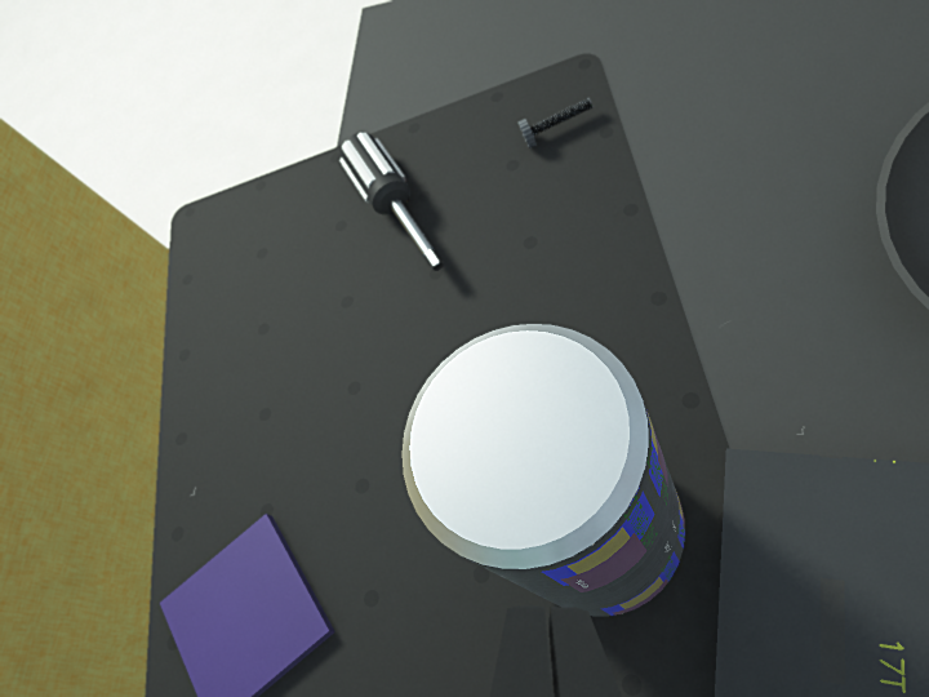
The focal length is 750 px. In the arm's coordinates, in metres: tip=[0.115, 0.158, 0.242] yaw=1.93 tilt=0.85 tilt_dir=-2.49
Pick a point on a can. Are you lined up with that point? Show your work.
Can: pixel (546, 469)
Spot straight below the gripper: (657, 663)
Gap right in the picture ≈ -0.011 m
Gap up in the picture ≈ 0.038 m
Picture right, in the arm's axes = (cos(yaw), sin(yaw)) = (cos(1.93), sin(1.93)) = (-0.352, 0.936)
Picture up, in the arm's axes = (-sin(yaw), cos(yaw)) = (-0.936, -0.352)
Move = gap right × picture right + gap up × picture up = -0.011 × (-0.352, 0.936) + 0.038 × (-0.936, -0.352) = (-0.032, -0.024) m
Target = tip + move = (0.115, 0.158) + (-0.032, -0.024) = (0.083, 0.134) m
Length of the move = √((-0.032)² + (-0.024)²) = 0.040 m
Lined up (within 0.02 m)? 0.040 ≥ 0.02, so no
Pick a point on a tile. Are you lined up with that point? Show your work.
Tile: pixel (245, 616)
Spot straight below the gripper: (657, 663)
Gap right in the picture ≈ -0.173 m
Gap up in the picture ≈ 0.015 m
Picture right, in the arm's axes = (cos(yaw), sin(yaw)) = (cos(1.93), sin(1.93)) = (-0.352, 0.936)
Picture up, in the arm's axes = (-sin(yaw), cos(yaw)) = (-0.936, -0.352)
Move = gap right × picture right + gap up × picture up = -0.173 × (-0.352, 0.936) + 0.015 × (-0.936, -0.352) = (0.047, -0.167) m
Target = tip + move = (0.115, 0.158) + (0.047, -0.167) = (0.162, -0.009) m
Length of the move = √(0.047² + (-0.167)²) = 0.173 m
Lined up (within 0.02 m)? 0.173 ≥ 0.02, so no
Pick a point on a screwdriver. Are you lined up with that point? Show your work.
Screwdriver: pixel (383, 187)
Spot straight below the gripper: (657, 663)
Gap right in the picture ≈ -0.118 m
Gap up in the picture ≈ 0.218 m
Picture right, in the arm's axes = (cos(yaw), sin(yaw)) = (cos(1.93), sin(1.93)) = (-0.352, 0.936)
Picture up, in the arm's axes = (-sin(yaw), cos(yaw)) = (-0.936, -0.352)
Move = gap right × picture right + gap up × picture up = -0.118 × (-0.352, 0.936) + 0.218 × (-0.936, -0.352) = (-0.163, -0.187) m
Target = tip + move = (0.115, 0.158) + (-0.163, -0.187) = (-0.048, -0.029) m
Length of the move = √((-0.163)² + (-0.187)²) = 0.248 m
Lined up (within 0.02 m)? 0.248 ≥ 0.02, so no
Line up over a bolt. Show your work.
Bolt: pixel (552, 121)
Spot straight below the gripper: (657, 663)
Gap right in the picture ≈ -0.033 m
Gap up in the picture ≈ 0.250 m
Picture right, in the arm's axes = (cos(yaw), sin(yaw)) = (cos(1.93), sin(1.93)) = (-0.352, 0.936)
Picture up, in the arm's axes = (-sin(yaw), cos(yaw)) = (-0.936, -0.352)
Move = gap right × picture right + gap up × picture up = -0.033 × (-0.352, 0.936) + 0.250 × (-0.936, -0.352) = (-0.222, -0.119) m
Target = tip + move = (0.115, 0.158) + (-0.222, -0.119) = (-0.107, 0.039) m
Length of the move = √((-0.222)² + (-0.119)²) = 0.252 m
Lined up already (within 0.02 m)? 0.252 ≥ 0.02, so no
